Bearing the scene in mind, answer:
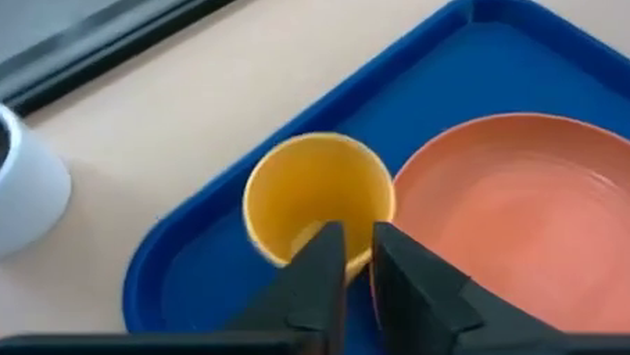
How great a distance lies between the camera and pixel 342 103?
1.393 feet

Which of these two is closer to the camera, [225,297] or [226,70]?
[225,297]

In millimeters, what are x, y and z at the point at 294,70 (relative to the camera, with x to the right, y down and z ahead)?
(-21, -112, 467)

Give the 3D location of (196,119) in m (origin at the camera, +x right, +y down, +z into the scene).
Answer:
(-0.118, -0.058, 0.448)

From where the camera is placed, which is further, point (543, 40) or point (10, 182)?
point (543, 40)

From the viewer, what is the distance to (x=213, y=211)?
39.2cm

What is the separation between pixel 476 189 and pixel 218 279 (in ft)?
0.747

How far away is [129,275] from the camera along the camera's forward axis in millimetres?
359

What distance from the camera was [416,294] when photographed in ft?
0.231

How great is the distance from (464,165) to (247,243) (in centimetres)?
19.6

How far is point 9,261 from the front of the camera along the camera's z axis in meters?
0.393

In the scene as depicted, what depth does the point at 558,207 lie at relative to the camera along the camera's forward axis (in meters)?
0.373

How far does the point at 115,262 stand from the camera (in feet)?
1.279

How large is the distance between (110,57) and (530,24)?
450 mm

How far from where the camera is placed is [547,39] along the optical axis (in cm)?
46.2

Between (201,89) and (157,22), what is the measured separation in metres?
0.103

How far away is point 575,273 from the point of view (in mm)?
353

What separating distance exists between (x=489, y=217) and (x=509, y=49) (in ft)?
0.660

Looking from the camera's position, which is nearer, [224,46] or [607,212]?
[607,212]

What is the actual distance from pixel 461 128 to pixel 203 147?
23.8 centimetres

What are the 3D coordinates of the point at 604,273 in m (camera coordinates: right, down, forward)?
(0.226, 0.075, 0.350)
